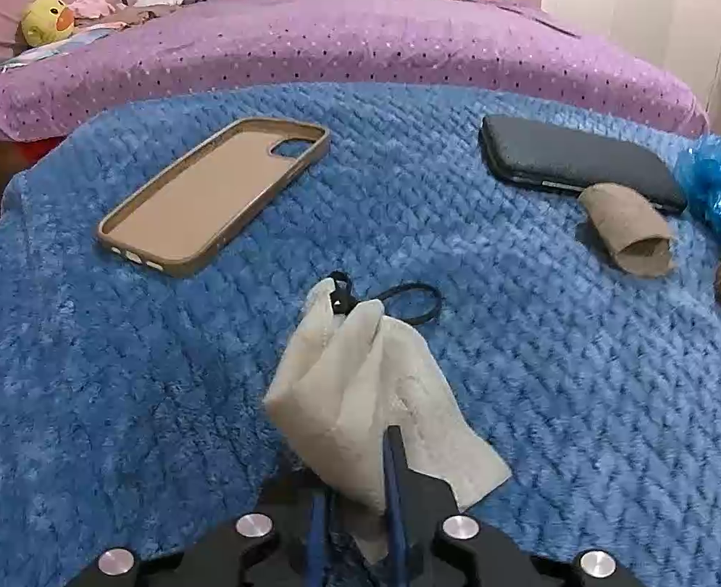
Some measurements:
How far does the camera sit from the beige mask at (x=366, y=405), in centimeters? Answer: roughly 11.1 centimeters
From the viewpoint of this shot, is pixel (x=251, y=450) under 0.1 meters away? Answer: nope
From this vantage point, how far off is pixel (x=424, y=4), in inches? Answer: roughly 51.5 inches
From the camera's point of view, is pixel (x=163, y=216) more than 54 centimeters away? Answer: nope
